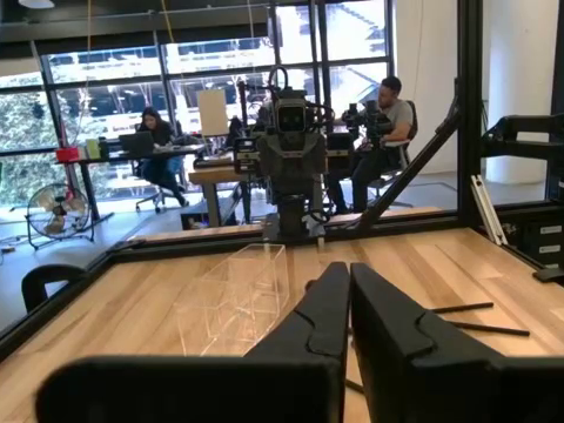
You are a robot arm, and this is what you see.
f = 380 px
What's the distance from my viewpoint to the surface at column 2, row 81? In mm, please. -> Depth: 4220 mm.
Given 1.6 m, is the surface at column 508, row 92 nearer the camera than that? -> no
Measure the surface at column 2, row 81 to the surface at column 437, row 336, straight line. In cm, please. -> That's roughly 526.5 cm.
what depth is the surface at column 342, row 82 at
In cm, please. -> Depth: 394.3 cm.
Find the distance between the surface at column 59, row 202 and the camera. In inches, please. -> That's 167.3 in.
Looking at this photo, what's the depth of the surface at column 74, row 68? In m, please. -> Maybe 4.170 m.
